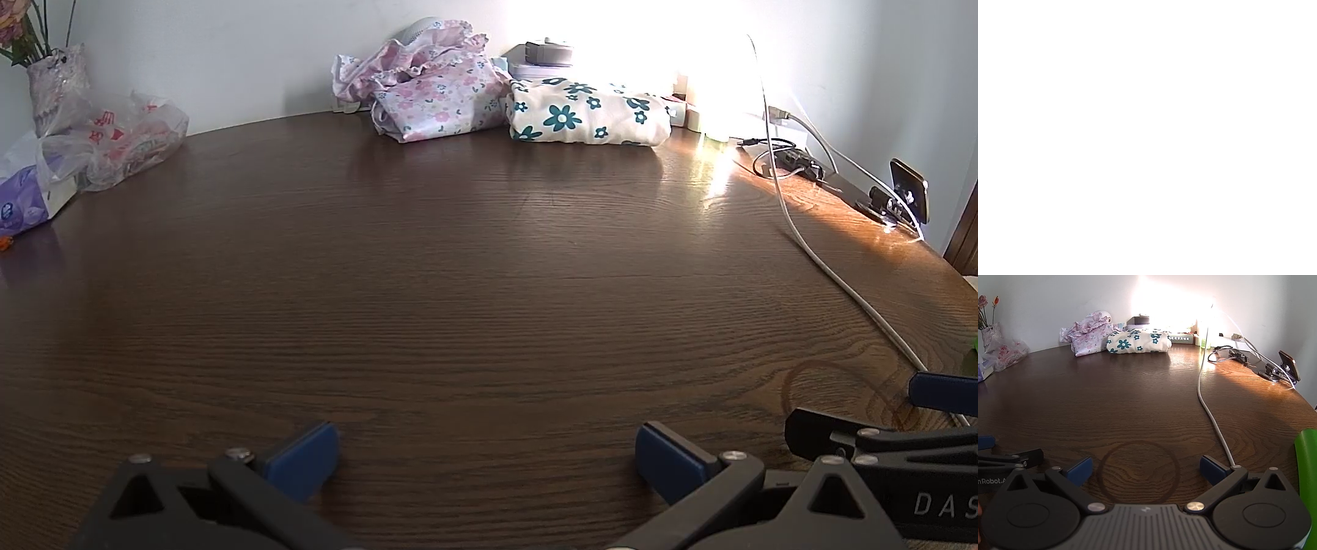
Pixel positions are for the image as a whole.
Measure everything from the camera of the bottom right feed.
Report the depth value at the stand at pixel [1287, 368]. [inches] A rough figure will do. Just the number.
12

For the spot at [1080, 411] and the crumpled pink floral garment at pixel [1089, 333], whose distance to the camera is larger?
crumpled pink floral garment at pixel [1089, 333]

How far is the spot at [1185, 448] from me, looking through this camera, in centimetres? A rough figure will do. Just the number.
18

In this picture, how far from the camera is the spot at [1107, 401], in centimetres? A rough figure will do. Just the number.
26

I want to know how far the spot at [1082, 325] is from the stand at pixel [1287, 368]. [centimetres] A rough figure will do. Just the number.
61

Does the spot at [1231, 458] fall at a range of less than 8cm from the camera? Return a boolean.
false

